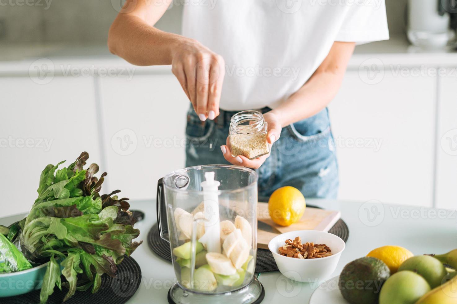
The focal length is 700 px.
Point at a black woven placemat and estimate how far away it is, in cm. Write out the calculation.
Pixel: (261, 254)
Edge pixels: (152, 249), (346, 241)
Size in the image = sqrt((346 - 152)^2 + (249 - 241)^2) = 194 px
Real size ≈ 37.2 cm
Depth = focal length * real size / size in the image = 700 * 37.2 / 194 = 134.2 cm
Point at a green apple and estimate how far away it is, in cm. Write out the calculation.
Pixel: (426, 269)
Edge pixels: (404, 261), (444, 276)
Size in the image = sqrt((444 - 404)^2 + (276 - 261)^2) = 43 px
Real size ≈ 6.2 cm
Depth = focal length * real size / size in the image = 700 * 6.2 / 43 = 100.9 cm
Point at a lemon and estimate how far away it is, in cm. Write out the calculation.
Pixel: (391, 256)
Edge pixels: (366, 254), (413, 255)
Size in the image = sqrt((413 - 366)^2 + (255 - 254)^2) = 47 px
Real size ≈ 7.3 cm
Depth = focal length * real size / size in the image = 700 * 7.3 / 47 = 108.7 cm
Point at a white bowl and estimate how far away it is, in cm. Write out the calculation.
Pixel: (307, 265)
Edge pixels: (273, 257), (340, 255)
Size in the image = sqrt((340 - 273)^2 + (257 - 255)^2) = 67 px
Real size ≈ 11.3 cm
Depth = focal length * real size / size in the image = 700 * 11.3 / 67 = 118.1 cm
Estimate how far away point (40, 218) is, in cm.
114.2
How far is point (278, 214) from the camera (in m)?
1.387
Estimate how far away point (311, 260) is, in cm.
114.9
